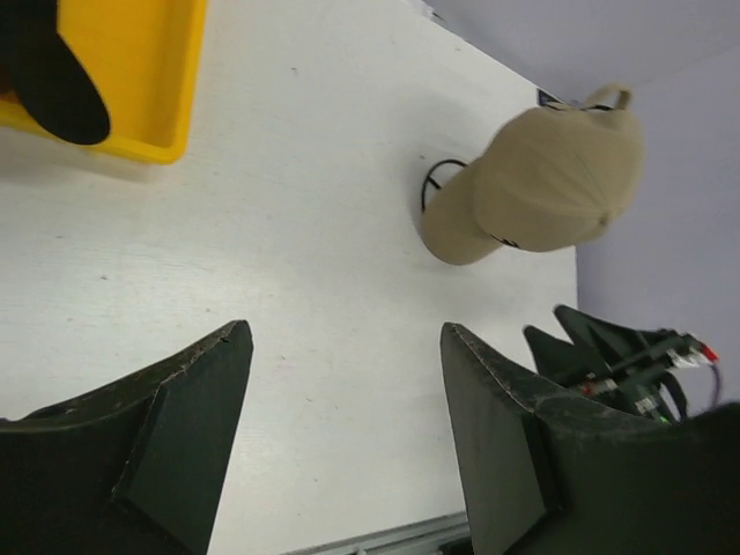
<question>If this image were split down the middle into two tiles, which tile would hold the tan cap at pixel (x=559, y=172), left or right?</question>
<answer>Right.</answer>
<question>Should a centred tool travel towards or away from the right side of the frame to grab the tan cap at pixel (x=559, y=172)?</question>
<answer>Towards.</answer>
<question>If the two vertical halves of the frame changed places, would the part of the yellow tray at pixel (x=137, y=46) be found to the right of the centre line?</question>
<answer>Yes.</answer>
